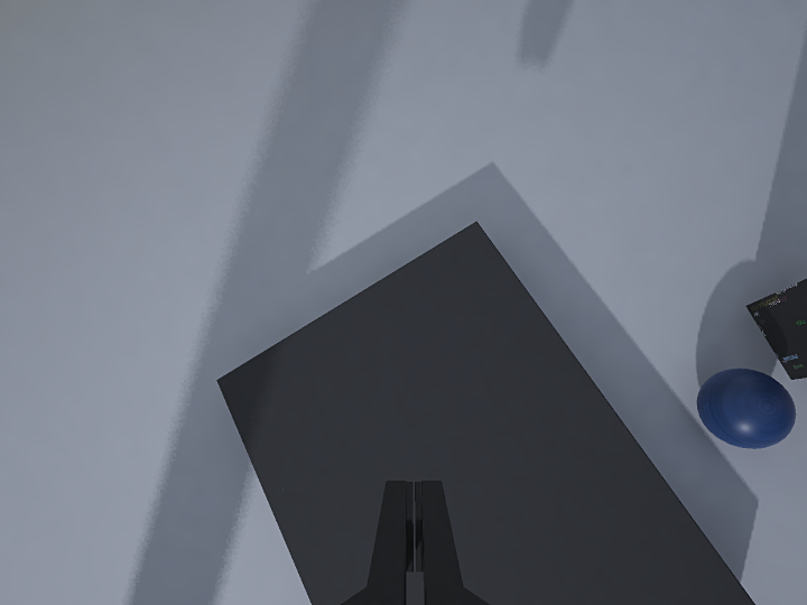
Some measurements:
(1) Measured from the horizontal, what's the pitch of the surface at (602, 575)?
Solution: 0 deg.
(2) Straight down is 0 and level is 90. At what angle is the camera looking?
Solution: 18 deg.
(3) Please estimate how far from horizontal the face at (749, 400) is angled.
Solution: 22 deg.
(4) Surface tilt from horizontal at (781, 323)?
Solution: 90 deg.
